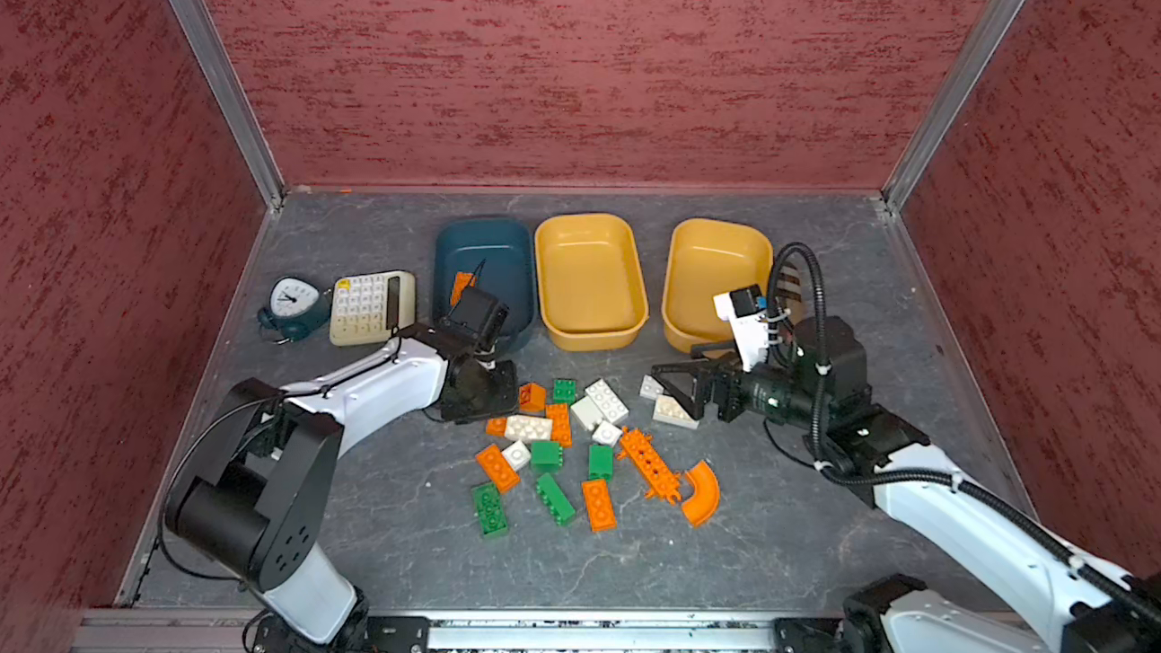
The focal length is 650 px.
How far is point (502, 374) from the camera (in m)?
0.844
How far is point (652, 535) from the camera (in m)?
0.844
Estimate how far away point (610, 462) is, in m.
0.875
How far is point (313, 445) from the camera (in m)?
0.463
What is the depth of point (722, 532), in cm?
85.1
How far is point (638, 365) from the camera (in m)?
1.008
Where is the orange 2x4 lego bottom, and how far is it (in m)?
(600, 514), 0.852 m
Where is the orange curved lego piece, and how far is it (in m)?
(702, 505), 0.861 m
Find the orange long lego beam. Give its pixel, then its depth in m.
(637, 449), 0.904 m
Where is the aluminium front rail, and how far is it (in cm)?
(137, 649), 76.0 cm
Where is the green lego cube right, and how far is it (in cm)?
(600, 460), 87.4 cm
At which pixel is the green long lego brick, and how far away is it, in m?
(556, 499), 0.850 m
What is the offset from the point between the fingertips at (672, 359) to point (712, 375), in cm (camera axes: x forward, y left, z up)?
-9.2, -2.7, -0.3
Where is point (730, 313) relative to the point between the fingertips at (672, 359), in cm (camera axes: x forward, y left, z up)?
-7.1, -5.3, 6.5
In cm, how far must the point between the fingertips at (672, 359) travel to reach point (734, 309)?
11.6
